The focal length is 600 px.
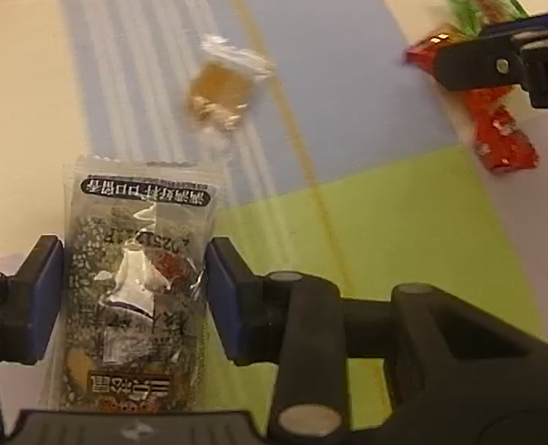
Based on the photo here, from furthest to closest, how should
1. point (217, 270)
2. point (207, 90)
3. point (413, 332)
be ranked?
1. point (207, 90)
2. point (217, 270)
3. point (413, 332)

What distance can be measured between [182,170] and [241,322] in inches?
2.54

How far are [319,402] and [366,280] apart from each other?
0.138 m

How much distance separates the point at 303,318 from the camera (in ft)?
0.309

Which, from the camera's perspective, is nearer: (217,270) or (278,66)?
(217,270)

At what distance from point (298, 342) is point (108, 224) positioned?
0.260 ft

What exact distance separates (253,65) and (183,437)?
0.627ft

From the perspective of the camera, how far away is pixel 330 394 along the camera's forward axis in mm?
74

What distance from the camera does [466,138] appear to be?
0.792 feet

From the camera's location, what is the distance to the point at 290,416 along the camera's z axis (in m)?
0.069

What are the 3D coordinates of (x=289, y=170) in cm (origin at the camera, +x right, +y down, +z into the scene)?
(0.6, -1.9, 21.8)

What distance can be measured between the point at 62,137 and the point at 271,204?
79mm

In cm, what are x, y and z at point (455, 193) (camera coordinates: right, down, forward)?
(7.2, -0.9, 22.9)

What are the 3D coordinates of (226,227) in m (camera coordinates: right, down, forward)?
(-0.016, 0.002, 0.204)

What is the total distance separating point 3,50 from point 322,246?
14.5 centimetres

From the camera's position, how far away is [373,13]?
26.1cm

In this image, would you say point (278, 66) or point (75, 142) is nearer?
point (75, 142)

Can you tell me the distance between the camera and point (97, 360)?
0.470 feet

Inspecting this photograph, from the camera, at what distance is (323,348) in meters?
0.085

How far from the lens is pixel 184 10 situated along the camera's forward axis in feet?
0.786

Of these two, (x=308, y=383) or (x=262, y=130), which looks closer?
(x=308, y=383)

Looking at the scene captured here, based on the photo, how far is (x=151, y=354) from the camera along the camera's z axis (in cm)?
14.6

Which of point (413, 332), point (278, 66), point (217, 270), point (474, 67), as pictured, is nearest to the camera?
point (413, 332)
